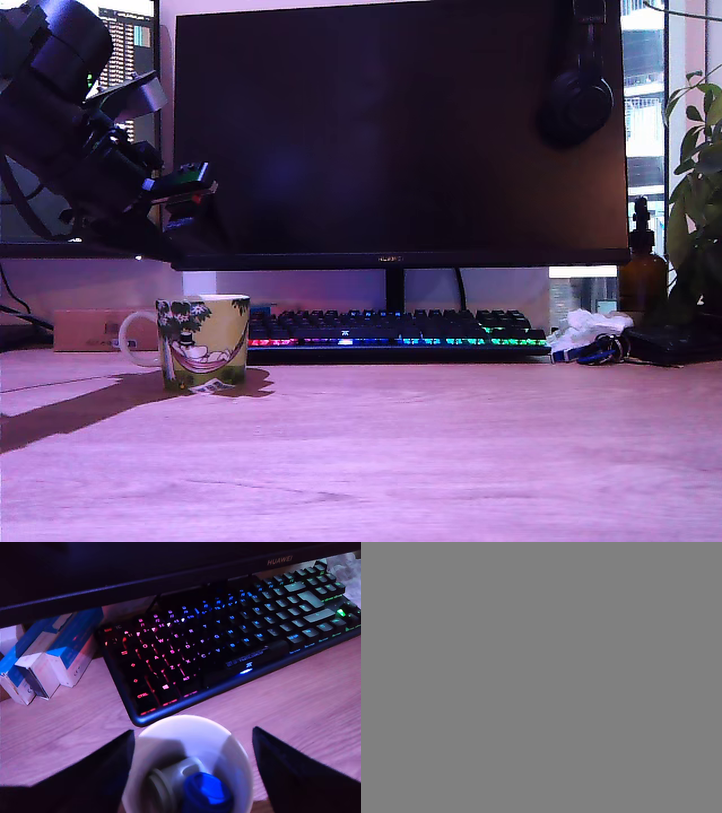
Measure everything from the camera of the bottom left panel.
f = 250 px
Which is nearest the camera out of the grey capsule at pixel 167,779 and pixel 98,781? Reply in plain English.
Between the grey capsule at pixel 167,779 and pixel 98,781, the one closer to the camera is pixel 98,781.
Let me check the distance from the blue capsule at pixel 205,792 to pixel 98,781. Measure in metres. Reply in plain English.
Measured in 3D, the distance from the blue capsule at pixel 205,792 to pixel 98,781 is 0.114 m.
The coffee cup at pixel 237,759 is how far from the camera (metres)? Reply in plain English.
Seen from the camera, the coffee cup at pixel 237,759 lies at a depth of 0.173 m.
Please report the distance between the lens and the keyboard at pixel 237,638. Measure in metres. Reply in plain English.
The keyboard at pixel 237,638 is at a depth of 0.294 m.
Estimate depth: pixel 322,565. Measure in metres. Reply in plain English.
In this image, the depth of pixel 322,565 is roughly 0.430 m.
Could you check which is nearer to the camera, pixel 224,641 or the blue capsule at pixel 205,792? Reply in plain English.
Depth-wise, of pixel 224,641 and the blue capsule at pixel 205,792, the nearer is the blue capsule at pixel 205,792.
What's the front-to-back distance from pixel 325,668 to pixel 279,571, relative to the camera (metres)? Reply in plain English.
Depth-wise, pixel 279,571 exceeds pixel 325,668 by 0.065 m.
